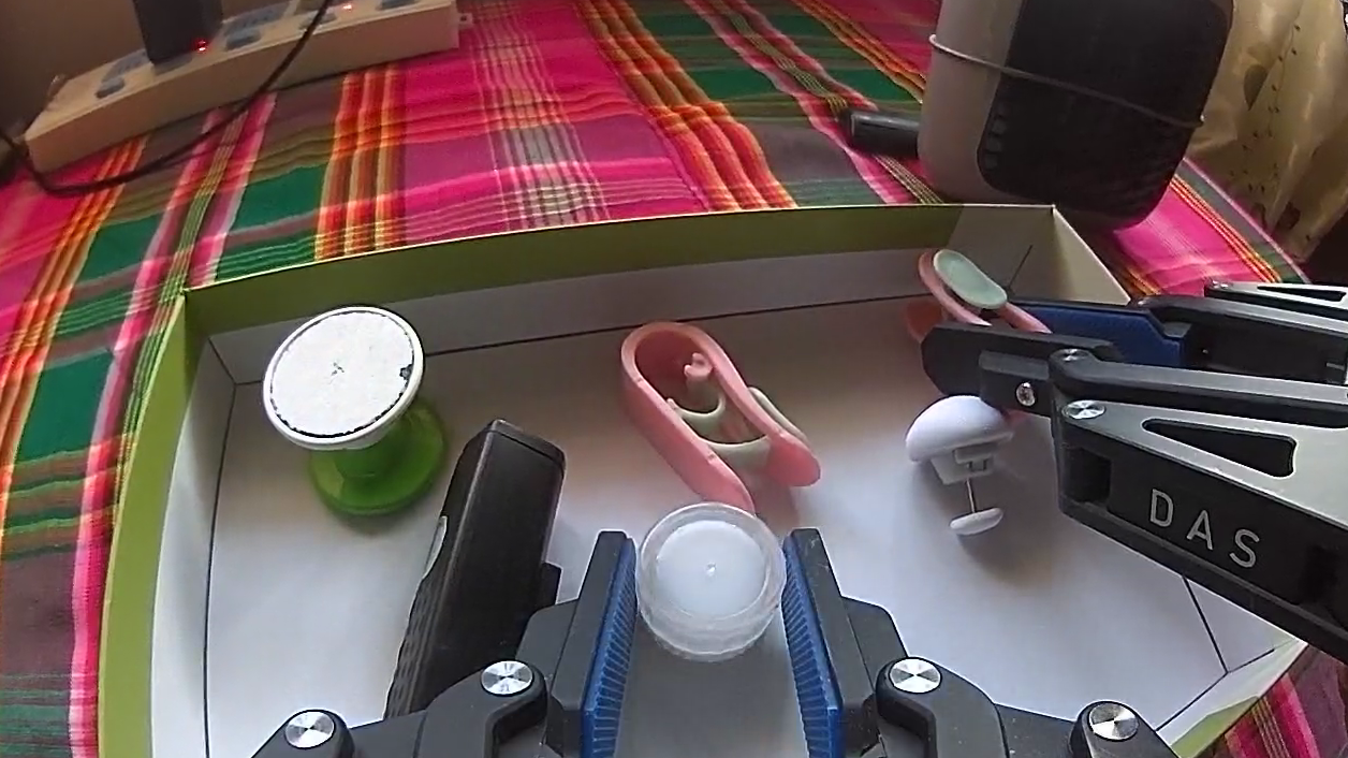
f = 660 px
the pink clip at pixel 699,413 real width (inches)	0.9
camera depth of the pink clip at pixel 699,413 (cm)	13.9
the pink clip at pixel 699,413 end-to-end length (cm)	4.1
